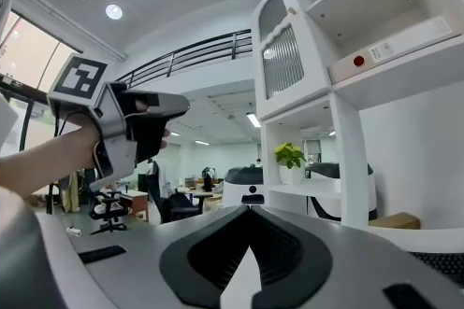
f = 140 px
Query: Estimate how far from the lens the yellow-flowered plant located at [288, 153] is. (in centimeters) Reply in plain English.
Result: The estimated depth of the yellow-flowered plant located at [288, 153] from the camera is 48.7 cm.
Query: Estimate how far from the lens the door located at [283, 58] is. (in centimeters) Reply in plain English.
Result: The estimated depth of the door located at [283, 58] from the camera is 44.2 cm.
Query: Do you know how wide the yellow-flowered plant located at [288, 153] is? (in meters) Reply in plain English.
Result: The physical width of the yellow-flowered plant located at [288, 153] comes out to 0.105 m.
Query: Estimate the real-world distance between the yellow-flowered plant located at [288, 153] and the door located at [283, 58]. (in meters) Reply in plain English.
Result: Taking depth into account, the yellow-flowered plant located at [288, 153] and the door located at [283, 58] are 0.333 m apart.
